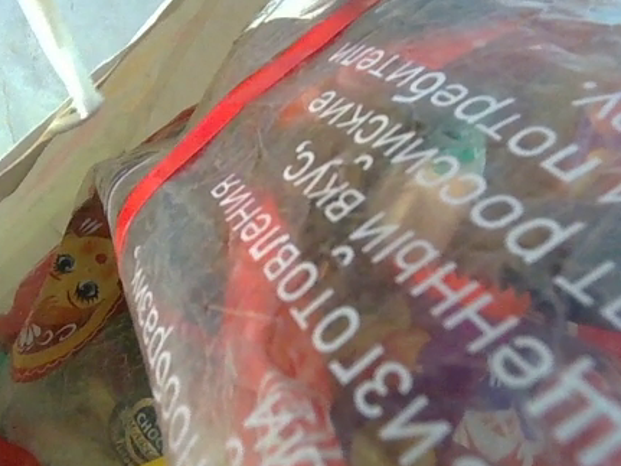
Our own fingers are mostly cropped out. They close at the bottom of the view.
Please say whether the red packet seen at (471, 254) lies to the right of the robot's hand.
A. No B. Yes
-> B
